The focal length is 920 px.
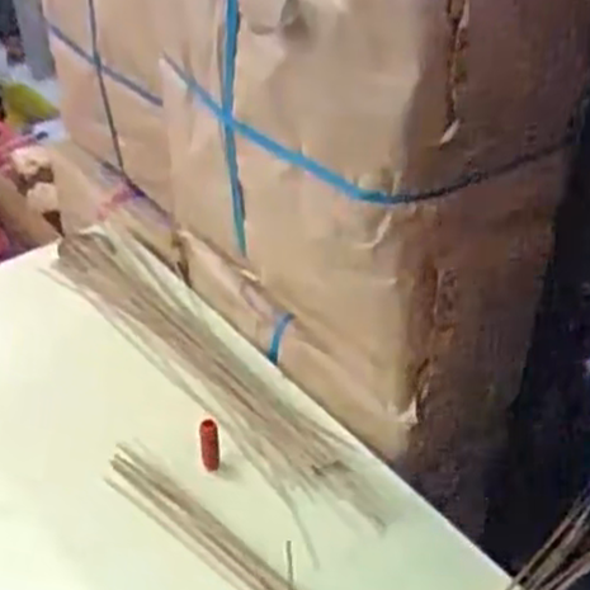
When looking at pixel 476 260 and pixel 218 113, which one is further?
pixel 218 113

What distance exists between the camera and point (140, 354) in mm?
994

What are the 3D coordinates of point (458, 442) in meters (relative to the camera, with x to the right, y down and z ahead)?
(0.154, 0.140, 0.877)

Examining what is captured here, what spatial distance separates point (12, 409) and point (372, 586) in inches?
17.53

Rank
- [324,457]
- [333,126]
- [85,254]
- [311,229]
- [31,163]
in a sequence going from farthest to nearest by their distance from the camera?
[31,163], [85,254], [324,457], [311,229], [333,126]

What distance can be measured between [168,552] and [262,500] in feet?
0.32

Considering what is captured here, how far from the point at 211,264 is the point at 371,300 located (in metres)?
0.34

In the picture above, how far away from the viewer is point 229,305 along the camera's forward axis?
1026 mm

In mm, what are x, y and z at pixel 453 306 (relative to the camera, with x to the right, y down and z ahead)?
(126, 11, 751)

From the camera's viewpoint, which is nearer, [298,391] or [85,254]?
[298,391]

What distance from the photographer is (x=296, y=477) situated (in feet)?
2.79

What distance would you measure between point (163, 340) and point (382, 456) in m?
0.28

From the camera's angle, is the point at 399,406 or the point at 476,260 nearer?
the point at 476,260

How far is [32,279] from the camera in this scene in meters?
1.11

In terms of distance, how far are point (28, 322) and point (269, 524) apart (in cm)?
42.9

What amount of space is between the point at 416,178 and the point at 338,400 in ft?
0.93

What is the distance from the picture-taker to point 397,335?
0.79m

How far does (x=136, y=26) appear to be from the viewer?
41.48 inches

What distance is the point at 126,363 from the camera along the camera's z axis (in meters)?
0.99

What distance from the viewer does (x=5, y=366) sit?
3.361 feet

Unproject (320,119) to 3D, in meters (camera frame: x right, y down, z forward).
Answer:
(0.018, -0.129, 0.714)

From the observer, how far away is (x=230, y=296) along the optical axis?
41.36 inches

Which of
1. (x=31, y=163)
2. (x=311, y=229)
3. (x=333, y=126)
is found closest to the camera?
(x=333, y=126)
